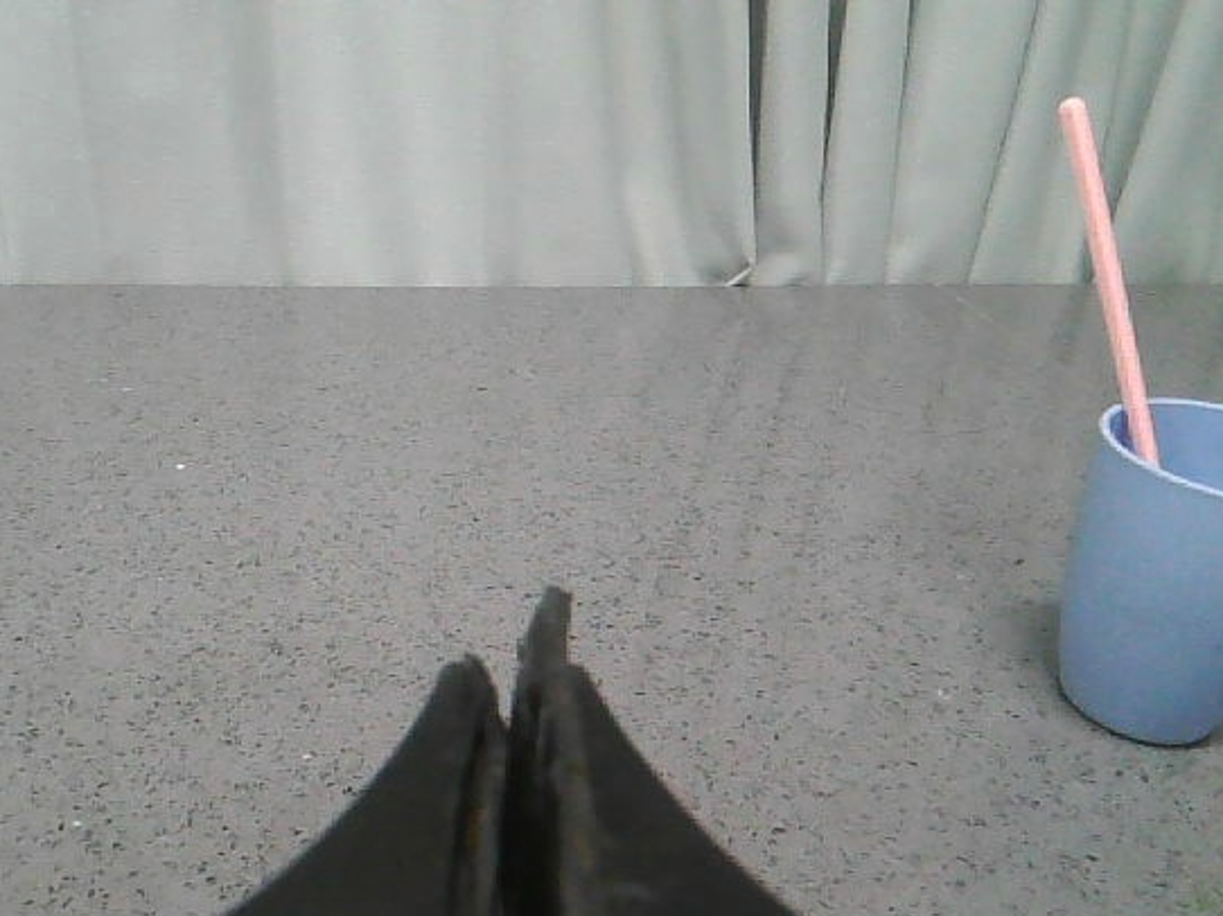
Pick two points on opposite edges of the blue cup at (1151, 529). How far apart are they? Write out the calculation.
Real size ≈ 12.0 cm
Endpoints: (1151, 400), (1151, 741)
Apparent size = 741 − 400 = 341 px
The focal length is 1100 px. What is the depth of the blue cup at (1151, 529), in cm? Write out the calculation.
Distance from the camera = focal length × real size / apparent size = 1100 × 12.0 / 341 = 38.7 cm
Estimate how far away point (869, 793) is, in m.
0.369
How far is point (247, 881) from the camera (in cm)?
32.6
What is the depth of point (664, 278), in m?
0.838
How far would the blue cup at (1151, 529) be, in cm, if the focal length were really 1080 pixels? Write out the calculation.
Distance from the camera = focal length × real size / apparent size = 1080 × 12.0 / 341 = 38.0 cm
